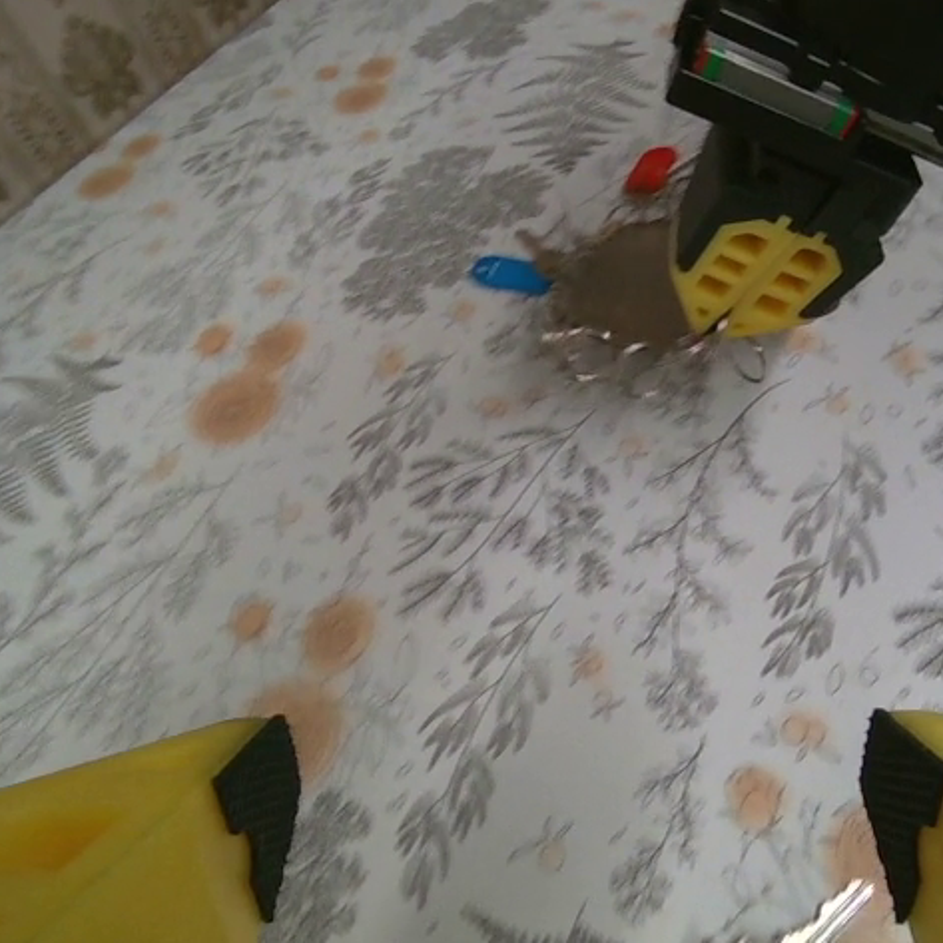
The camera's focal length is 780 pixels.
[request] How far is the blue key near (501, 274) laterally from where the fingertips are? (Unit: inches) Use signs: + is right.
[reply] -1.5
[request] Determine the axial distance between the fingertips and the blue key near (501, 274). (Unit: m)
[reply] 0.335
